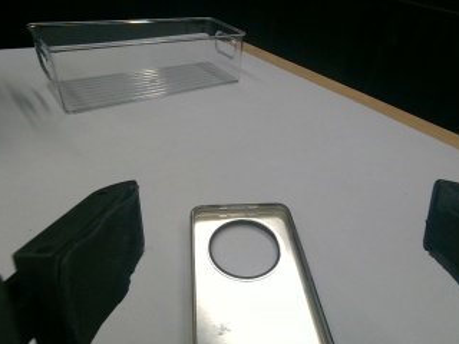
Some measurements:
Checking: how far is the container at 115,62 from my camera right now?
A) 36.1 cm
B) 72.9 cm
A
